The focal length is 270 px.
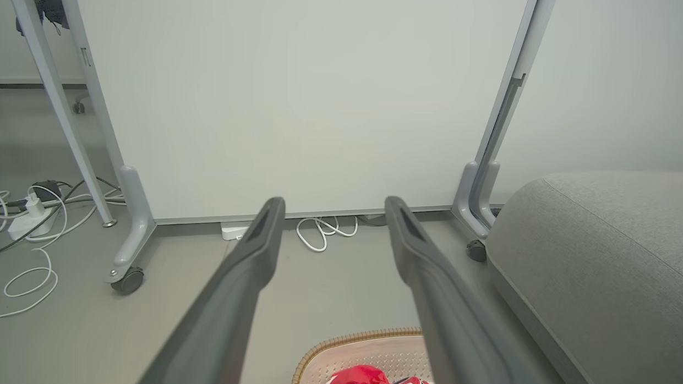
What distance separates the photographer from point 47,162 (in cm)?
110.3

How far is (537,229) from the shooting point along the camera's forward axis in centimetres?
50.3

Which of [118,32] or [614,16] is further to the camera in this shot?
[614,16]

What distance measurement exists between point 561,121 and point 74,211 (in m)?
1.58

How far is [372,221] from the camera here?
906mm

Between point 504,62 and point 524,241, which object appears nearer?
point 524,241

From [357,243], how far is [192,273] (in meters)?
0.45

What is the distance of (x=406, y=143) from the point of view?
73.8 centimetres

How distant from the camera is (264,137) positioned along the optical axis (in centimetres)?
66.3

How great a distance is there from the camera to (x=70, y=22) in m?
0.46

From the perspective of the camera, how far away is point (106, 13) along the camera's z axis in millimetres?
480

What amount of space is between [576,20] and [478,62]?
26.9 centimetres

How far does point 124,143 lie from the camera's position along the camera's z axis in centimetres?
61.4

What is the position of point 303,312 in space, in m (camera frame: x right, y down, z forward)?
(-0.086, 0.276, 0.612)

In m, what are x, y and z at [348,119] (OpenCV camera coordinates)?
(0.019, -0.184, 0.676)

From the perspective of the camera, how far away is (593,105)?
2.500ft

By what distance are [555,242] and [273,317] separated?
58.0cm

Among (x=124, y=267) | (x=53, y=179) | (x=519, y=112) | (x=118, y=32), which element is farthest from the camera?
(x=53, y=179)

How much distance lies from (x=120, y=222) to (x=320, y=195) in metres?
0.64

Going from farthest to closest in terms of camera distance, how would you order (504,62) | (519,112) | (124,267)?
1. (519,112)
2. (504,62)
3. (124,267)

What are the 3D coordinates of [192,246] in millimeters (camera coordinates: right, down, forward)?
(-424, 156, 761)

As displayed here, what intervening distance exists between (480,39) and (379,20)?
0.26m

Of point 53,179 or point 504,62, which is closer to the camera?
point 504,62
